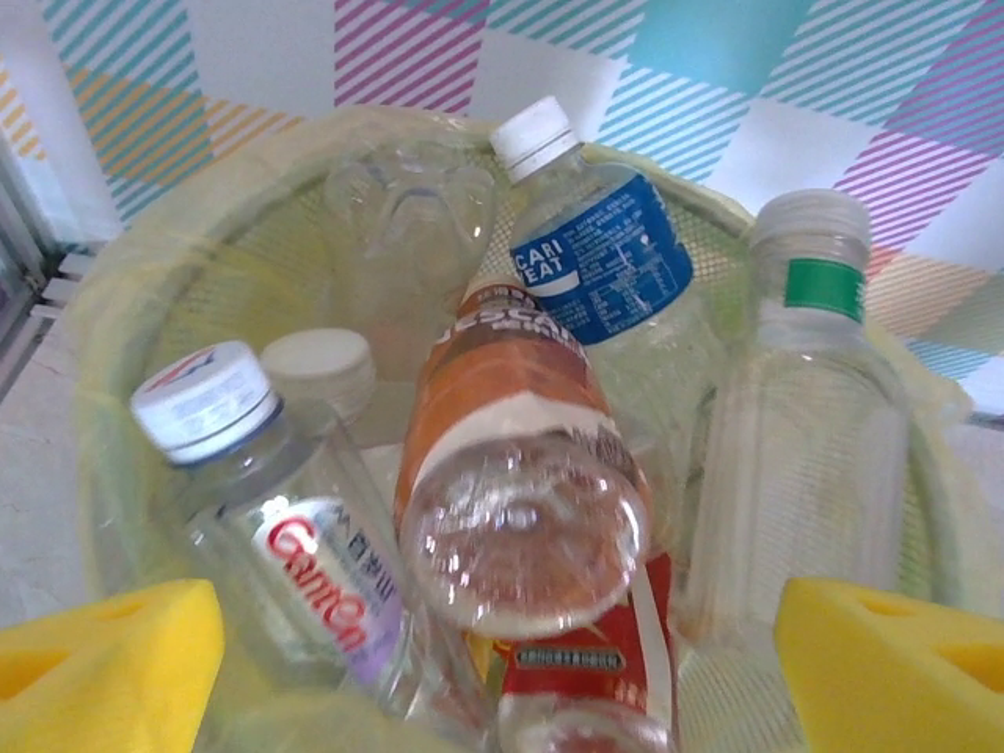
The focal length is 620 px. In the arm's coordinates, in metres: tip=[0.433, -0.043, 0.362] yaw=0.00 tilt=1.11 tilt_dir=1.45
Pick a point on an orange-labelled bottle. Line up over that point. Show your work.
Orange-labelled bottle: at (510, 425)
Going straight down, the gripper lands at: (420, 706)
Error right in the picture ~ 0.006 m
Error up in the picture ~ 0.041 m
Picture right, in the arm's axes = (cos(yaw), sin(yaw)) = (cos(0.00), sin(0.00)) = (1.000, 0.000)
Picture up, in the arm's axes = (-sin(yaw), cos(yaw)) = (0.000, 1.000)
Move = error right * picture right + error up * picture up = 0.006 * (1.000, 0.000) + 0.041 * (0.000, 1.000) = (0.006, 0.041) m
Target = tip + move = (0.433, -0.043) + (0.006, 0.041) = (0.439, -0.002) m
Distance to move = sqrt(0.006**2 + 0.041**2) = 0.041 m
Lined up to begin with (within 0.02 m)? 0.041 >= 0.02, so no
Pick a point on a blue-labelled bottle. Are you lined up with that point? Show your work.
Blue-labelled bottle: at (604, 259)
Going straight down, the gripper lands at: (420, 706)
Error right in the picture ~ 0.053 m
Error up in the picture ~ 0.140 m
Picture right, in the arm's axes = (cos(yaw), sin(yaw)) = (cos(0.00), sin(0.00)) = (1.000, 0.000)
Picture up, in the arm's axes = (-sin(yaw), cos(yaw)) = (0.000, 1.000)
Move = error right * picture right + error up * picture up = 0.053 * (1.000, 0.000) + 0.140 * (0.000, 1.000) = (0.053, 0.140) m
Target = tip + move = (0.433, -0.043) + (0.053, 0.140) = (0.486, 0.097) m
Distance to move = sqrt(0.053**2 + 0.140**2) = 0.150 m
Lined up (within 0.02 m)? 0.150 >= 0.02, so no
